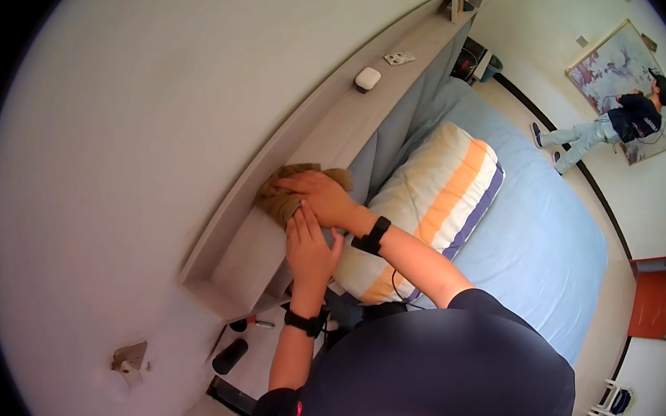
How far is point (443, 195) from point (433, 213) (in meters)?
0.074

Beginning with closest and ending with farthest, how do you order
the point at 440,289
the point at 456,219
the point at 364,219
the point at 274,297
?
the point at 440,289, the point at 364,219, the point at 274,297, the point at 456,219

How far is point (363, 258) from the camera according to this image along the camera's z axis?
28.15 inches

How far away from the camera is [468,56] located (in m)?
1.113

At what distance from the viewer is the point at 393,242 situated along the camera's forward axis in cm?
39.6

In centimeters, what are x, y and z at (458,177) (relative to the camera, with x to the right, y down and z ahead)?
(44.5, -11.9, 78.6)

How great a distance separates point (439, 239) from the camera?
0.788 metres

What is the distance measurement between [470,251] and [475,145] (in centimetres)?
44.3

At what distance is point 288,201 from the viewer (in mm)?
417

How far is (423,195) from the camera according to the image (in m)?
0.793

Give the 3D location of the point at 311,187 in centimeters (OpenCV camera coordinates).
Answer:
(-3.8, -3.6, 42.9)

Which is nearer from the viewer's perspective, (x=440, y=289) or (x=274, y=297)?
(x=440, y=289)

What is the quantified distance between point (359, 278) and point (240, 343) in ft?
1.756

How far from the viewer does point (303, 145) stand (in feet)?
1.645

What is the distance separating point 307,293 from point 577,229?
1.759 meters

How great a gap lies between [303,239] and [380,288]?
42.2 centimetres

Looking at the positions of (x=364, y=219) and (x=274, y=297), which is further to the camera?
(x=274, y=297)

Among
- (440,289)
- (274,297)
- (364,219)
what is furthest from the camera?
(274,297)

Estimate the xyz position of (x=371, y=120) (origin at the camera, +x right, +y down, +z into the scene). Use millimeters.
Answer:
(79, -191, 501)

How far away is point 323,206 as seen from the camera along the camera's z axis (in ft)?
1.384

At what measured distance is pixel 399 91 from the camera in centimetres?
52.0

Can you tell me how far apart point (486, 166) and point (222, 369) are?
119.6 cm
